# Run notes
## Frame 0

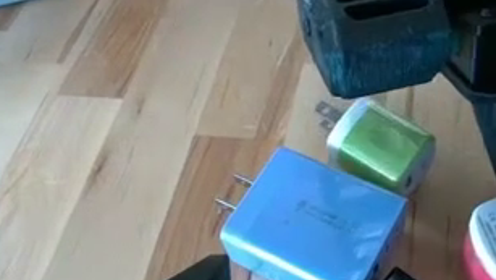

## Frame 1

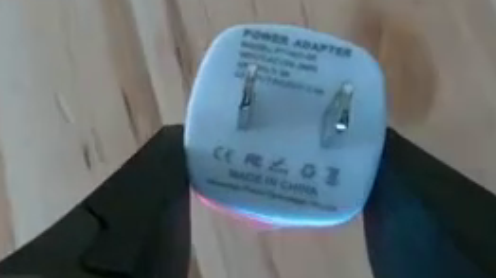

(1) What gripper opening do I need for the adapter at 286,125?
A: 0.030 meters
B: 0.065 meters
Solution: A
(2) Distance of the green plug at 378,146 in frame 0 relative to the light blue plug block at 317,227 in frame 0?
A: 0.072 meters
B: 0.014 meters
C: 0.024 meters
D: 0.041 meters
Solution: D
